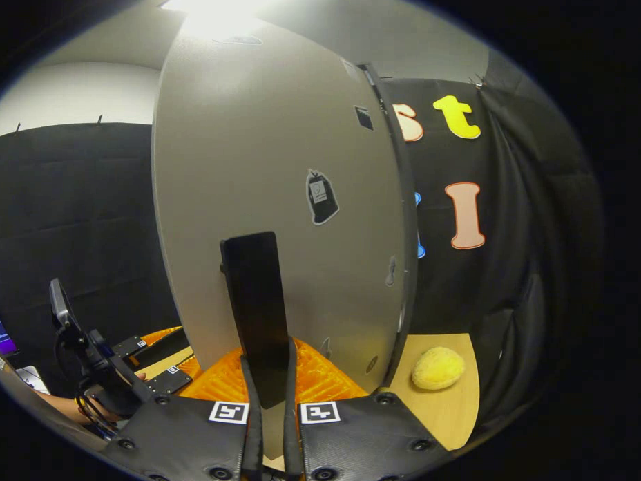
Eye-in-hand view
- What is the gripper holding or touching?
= A flat black rectangular object
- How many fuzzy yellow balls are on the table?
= There is one fuzzy yellow ball on the table.
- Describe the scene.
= A fisheye view shows a large grey panel with a few stickers standing in front of a gripper with orange and black parts. Black curtains hang behind it, with colorful letter shapes on the right. A fuzzy yellow object sits on a light wooden surface, and another device with a person's hand is at the lower left.
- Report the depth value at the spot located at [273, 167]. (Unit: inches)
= 6
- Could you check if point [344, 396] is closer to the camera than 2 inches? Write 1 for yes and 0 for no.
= 0
